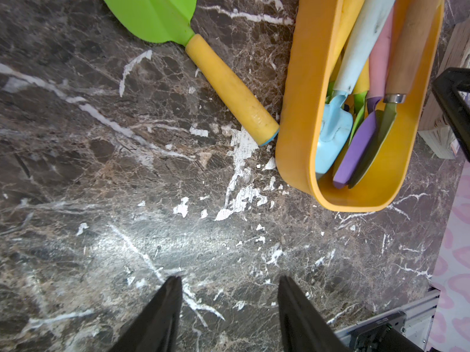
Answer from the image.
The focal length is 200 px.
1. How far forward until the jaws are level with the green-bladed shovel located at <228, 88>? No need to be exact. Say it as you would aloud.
Twelve centimetres.
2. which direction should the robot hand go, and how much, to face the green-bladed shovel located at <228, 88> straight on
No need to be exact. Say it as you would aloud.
Zero centimetres left, seven centimetres up.
